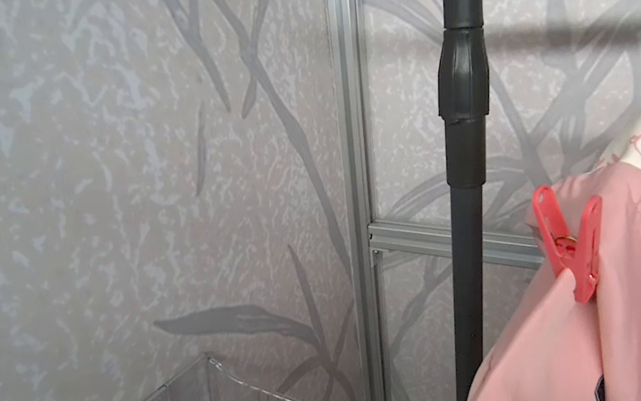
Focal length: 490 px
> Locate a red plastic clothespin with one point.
x=572, y=240
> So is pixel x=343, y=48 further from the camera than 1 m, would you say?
no
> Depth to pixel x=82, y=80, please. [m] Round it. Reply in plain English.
Around 0.36 m.
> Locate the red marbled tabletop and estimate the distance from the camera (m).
I'd need a view that shows the red marbled tabletop, and this one doesn't.
